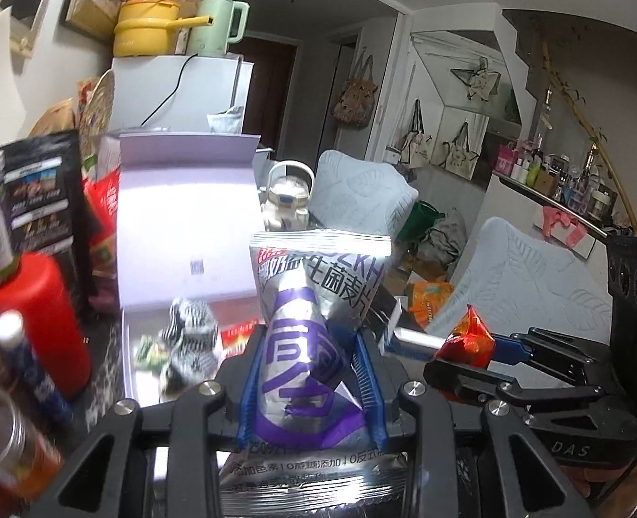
What is the distance between the camera and pixel (135, 376)? No need to be exact. Answer: roughly 28 cm
what depth is pixel (282, 302) at
No need to be exact. Answer: roughly 10 cm
Pixel (288, 416) is it farther from camera than pixel (360, 371)? Write 1 for yes and 0 for no. Answer: 0
Estimate how far from the lens pixel (341, 262) is. No need to be exact. Answer: roughly 11 cm
Given pixel (169, 64) and pixel (455, 122), return the one closer to the camera. Answer: pixel (169, 64)
Please compute the straight-line distance between pixel (341, 262) and pixel (455, 122). No need to be exact. Answer: roughly 261 cm
Length of the straight line joining pixel (288, 416) and pixel (169, 64)? No need to be exact. Answer: roughly 104 cm
how far is it pixel (282, 302) to pixel (360, 371)
No need to be exact. Answer: roughly 4 cm
